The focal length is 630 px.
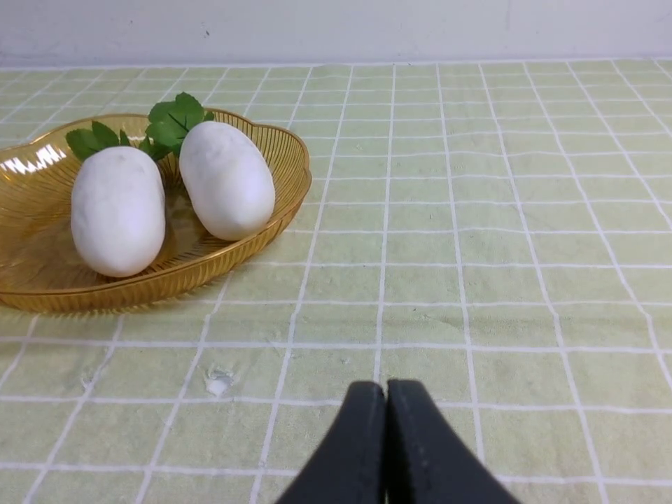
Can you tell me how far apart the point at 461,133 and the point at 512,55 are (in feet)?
0.694

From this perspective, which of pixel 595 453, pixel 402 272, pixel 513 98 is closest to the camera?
pixel 595 453

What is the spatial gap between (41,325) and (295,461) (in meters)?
0.190

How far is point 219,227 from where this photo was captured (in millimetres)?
417

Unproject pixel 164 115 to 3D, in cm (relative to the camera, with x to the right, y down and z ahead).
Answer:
(-13.0, -10.4, 49.4)

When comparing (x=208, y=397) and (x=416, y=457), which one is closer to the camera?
(x=416, y=457)

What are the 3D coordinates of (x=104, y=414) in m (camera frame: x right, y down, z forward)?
(-0.116, 0.082, 0.325)

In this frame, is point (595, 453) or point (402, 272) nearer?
point (595, 453)

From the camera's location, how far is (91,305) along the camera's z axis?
0.363m

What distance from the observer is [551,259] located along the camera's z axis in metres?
0.410

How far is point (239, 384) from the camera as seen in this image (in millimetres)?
335

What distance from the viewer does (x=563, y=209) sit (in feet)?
1.510

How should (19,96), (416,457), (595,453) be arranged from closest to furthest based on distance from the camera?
(416,457) → (595,453) → (19,96)

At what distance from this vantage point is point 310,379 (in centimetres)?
33.4

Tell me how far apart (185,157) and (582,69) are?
1.556 feet

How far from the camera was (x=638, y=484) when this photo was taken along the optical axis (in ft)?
0.883

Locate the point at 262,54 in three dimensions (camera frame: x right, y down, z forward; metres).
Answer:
(-0.087, -0.235, 0.767)

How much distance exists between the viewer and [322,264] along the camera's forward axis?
1.385 ft

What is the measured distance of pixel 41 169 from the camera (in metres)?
0.492

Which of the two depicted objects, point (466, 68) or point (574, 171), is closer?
point (574, 171)

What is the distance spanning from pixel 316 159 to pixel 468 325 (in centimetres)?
24.9

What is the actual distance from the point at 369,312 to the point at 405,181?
0.552ft

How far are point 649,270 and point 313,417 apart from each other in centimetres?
23.4
